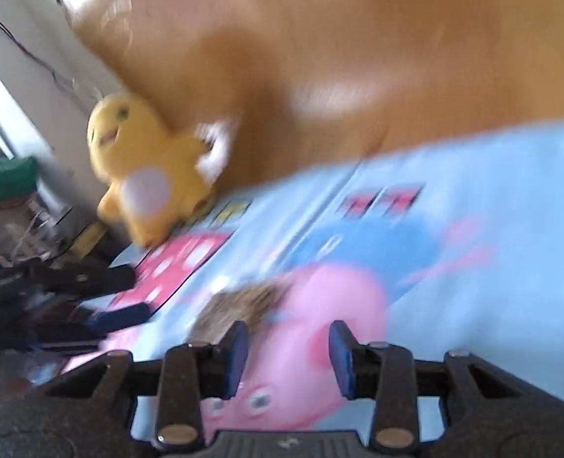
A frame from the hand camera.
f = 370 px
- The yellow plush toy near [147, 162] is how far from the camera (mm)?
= 467
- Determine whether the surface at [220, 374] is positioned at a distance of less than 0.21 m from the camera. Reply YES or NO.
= YES
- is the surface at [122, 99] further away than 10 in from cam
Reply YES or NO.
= YES
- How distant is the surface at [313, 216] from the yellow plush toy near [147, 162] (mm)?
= 263
